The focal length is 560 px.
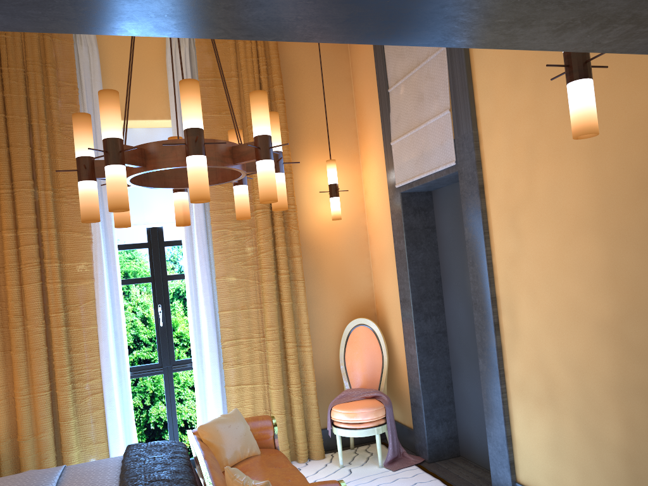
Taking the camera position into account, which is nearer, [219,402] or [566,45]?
[566,45]

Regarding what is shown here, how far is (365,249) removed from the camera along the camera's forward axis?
5.25m

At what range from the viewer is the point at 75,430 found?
13.9ft

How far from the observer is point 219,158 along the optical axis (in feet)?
8.81

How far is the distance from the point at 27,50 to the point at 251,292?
253cm

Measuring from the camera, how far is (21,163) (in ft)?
13.7

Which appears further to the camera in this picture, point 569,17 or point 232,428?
point 232,428

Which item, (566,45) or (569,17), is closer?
(569,17)

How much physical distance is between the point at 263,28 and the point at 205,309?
365 cm

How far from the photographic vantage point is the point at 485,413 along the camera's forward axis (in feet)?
11.9

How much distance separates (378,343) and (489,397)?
1486mm

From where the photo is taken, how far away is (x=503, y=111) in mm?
3252

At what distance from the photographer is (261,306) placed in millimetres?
4767

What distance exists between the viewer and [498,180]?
132 inches

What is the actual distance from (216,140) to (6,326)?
2.58 meters

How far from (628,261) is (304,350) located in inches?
113

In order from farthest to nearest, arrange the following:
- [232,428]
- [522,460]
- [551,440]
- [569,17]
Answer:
[232,428] > [522,460] > [551,440] > [569,17]

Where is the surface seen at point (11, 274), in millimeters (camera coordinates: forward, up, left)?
(4109, -143, 2292)

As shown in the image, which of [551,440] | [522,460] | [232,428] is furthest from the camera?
[232,428]

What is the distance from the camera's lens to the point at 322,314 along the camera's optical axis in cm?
508

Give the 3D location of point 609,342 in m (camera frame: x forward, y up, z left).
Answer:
(2.66, -0.42, -1.35)

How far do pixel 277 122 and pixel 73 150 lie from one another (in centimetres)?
214

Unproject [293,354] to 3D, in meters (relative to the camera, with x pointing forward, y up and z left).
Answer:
(4.73, -0.84, 0.25)
